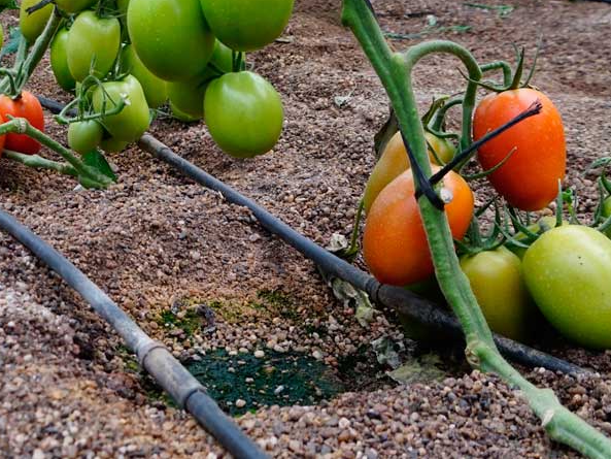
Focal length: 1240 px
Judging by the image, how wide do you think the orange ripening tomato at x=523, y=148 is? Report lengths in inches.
I'd put it at 1.9 inches.
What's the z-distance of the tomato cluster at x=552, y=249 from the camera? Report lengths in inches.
Its depth is about 25.7 inches.
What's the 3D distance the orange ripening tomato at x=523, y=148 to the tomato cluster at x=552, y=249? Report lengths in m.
Around 0.055 metres.
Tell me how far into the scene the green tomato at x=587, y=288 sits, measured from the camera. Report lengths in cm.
The depth is 64.2 centimetres.
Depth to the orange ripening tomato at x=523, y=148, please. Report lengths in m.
Its depth is about 0.650 metres.
